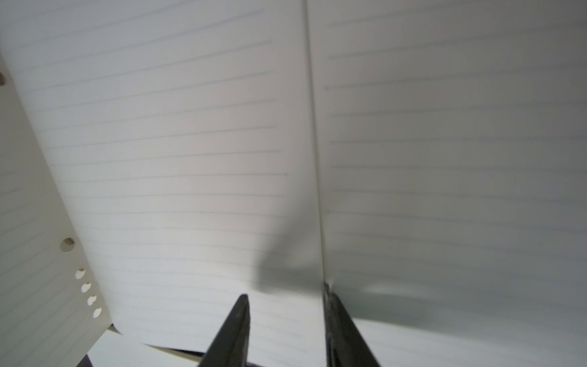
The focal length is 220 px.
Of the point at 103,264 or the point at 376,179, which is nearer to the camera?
the point at 376,179

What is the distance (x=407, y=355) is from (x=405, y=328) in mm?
13

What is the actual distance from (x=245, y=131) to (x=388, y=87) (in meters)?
0.048

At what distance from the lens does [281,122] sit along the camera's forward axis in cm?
7.6

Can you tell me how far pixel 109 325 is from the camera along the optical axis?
15.0cm

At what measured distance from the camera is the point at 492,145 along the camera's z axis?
2.45 inches

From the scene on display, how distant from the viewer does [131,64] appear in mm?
81

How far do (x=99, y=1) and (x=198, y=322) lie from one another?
142 mm

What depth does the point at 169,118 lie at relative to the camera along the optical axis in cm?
8.5

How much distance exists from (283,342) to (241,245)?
2.07 inches

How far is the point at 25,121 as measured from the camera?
105 millimetres

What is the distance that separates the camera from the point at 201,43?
0.073m

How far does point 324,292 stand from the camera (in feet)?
0.309

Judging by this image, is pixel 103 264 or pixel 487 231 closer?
pixel 487 231

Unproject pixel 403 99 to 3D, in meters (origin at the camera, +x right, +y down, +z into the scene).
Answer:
(0.031, -0.022, 0.064)

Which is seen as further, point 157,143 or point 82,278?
point 82,278

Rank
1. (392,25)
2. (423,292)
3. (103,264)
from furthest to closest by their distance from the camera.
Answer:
(103,264) > (423,292) > (392,25)

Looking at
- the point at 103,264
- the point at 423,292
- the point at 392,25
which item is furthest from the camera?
the point at 103,264

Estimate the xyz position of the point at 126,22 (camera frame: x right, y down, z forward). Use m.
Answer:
(-0.060, -0.054, 0.076)

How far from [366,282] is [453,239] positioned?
1.29 inches

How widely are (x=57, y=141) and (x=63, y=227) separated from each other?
0.154 ft

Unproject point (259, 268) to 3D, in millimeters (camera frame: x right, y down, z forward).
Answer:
(-15, 35, 101)

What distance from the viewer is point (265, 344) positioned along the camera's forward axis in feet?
0.382
